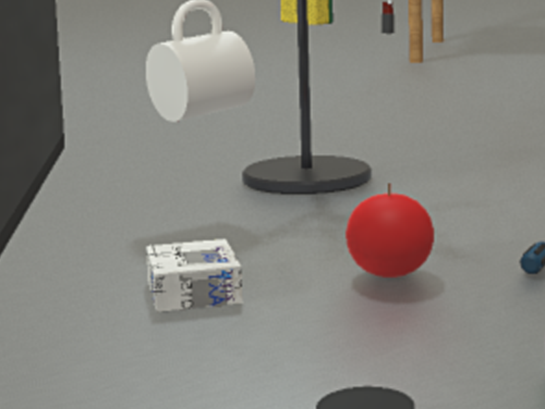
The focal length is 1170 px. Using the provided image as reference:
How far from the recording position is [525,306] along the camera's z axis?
884mm

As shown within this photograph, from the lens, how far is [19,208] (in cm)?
63.1

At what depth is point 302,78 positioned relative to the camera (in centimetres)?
130.0

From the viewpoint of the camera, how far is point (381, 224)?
0.935 metres

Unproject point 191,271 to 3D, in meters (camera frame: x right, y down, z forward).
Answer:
(-0.061, 0.050, 0.908)

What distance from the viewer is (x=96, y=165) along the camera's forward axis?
145.4cm

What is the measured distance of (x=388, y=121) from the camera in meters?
1.686

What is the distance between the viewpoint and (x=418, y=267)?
0.958 meters

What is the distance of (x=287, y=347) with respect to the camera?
827 mm

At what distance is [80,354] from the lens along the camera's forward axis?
833 millimetres

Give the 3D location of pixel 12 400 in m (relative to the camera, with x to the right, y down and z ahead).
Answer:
(-0.161, 0.121, 0.761)
